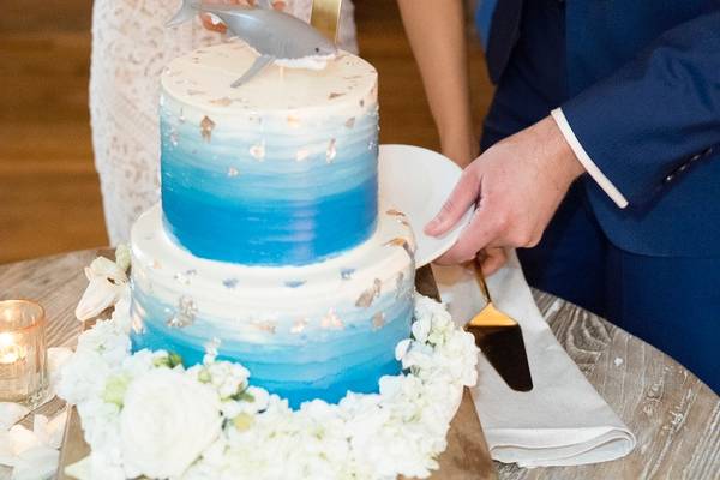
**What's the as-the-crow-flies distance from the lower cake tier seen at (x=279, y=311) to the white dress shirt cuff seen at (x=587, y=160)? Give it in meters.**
0.45

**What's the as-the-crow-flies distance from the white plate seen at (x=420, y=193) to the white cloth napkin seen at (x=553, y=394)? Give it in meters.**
0.22

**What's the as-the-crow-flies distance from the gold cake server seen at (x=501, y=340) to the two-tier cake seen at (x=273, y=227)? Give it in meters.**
0.41

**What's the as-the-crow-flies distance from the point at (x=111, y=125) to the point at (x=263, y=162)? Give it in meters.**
0.82

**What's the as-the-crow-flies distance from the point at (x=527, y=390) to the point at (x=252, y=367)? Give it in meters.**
0.35

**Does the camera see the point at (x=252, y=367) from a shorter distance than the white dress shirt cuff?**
Yes.

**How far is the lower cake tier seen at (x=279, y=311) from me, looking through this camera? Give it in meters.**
1.27

